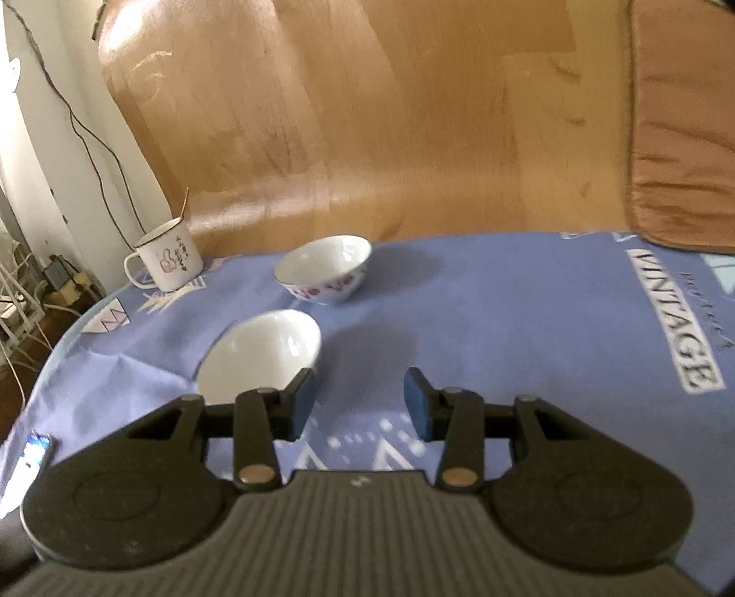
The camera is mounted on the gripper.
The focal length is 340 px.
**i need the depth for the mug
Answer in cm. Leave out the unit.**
42.6

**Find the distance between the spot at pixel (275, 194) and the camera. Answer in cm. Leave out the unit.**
47.0

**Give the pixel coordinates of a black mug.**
not in frame

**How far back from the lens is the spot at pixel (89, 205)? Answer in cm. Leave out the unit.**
51.7

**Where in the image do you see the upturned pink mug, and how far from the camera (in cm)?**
not in the image

